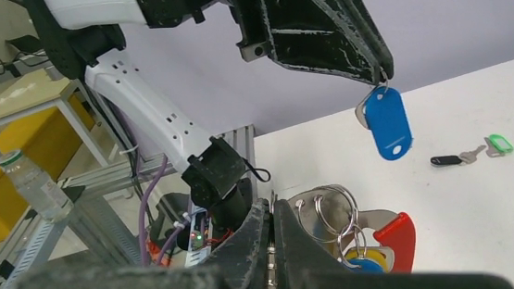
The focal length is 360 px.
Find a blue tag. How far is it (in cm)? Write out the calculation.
Pixel: (386, 124)
Edge pixels: (377, 88), (397, 158)
Apparent span = √((397 - 377)² + (158 - 88)²) = 73 px
Physical span ≈ 3.9 cm
Depth = focal length · physical span / apparent span = 360 · 3.9 / 73 = 19.2 cm
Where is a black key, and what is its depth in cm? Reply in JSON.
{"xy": [448, 160], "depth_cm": 56.8}
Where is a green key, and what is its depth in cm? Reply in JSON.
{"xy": [497, 143], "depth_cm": 57.0}
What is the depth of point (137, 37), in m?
0.73
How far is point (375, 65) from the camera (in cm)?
17.9
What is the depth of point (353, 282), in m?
0.03
